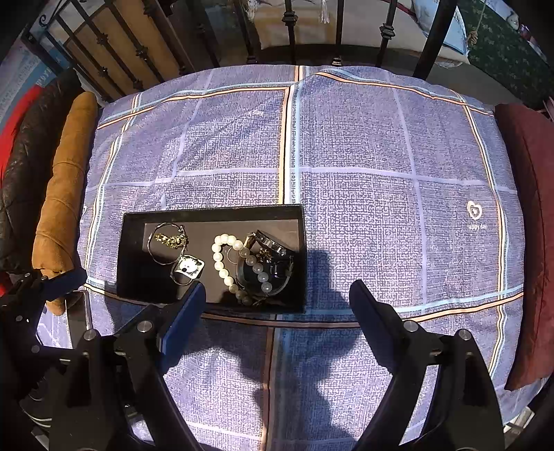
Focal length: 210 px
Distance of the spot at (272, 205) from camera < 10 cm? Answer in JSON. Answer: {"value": false}
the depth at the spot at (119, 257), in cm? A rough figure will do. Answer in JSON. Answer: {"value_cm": 19}
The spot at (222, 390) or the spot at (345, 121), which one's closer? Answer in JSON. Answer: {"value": "spot at (222, 390)"}
